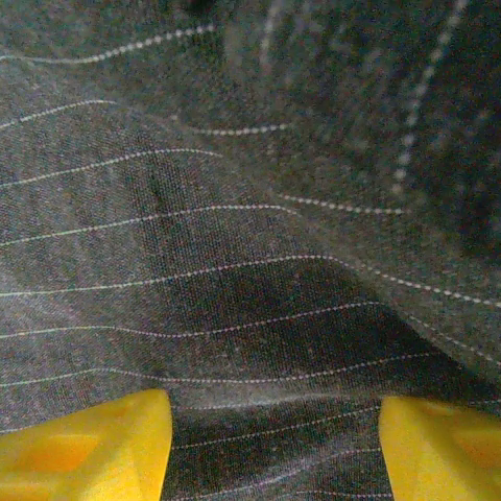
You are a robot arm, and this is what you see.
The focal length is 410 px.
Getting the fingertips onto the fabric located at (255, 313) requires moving 0.5 cm to the left, 2.1 cm up and 0.7 cm forward.
